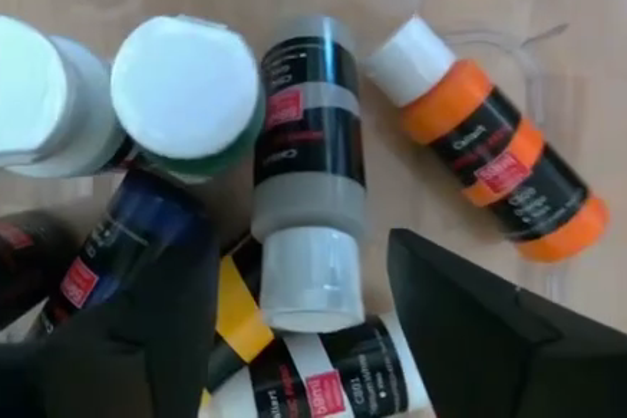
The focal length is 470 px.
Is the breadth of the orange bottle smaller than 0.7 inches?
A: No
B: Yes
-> A: No
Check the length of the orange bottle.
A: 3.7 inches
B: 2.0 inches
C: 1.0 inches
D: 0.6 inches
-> A: 3.7 inches
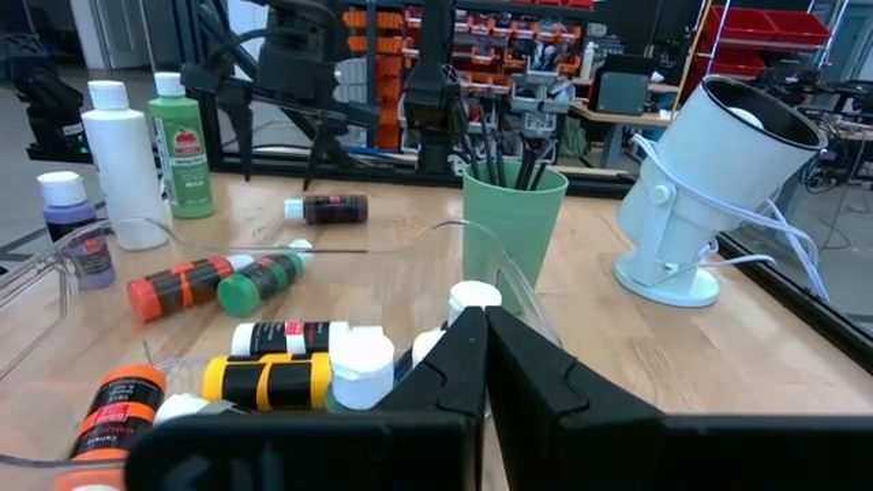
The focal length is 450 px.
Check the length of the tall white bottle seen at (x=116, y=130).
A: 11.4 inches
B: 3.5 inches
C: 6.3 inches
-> C: 6.3 inches
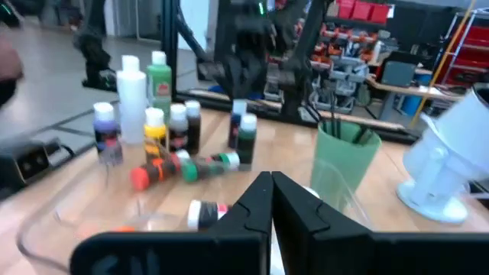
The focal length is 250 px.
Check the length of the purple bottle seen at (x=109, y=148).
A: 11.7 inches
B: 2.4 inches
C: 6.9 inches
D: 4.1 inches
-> D: 4.1 inches
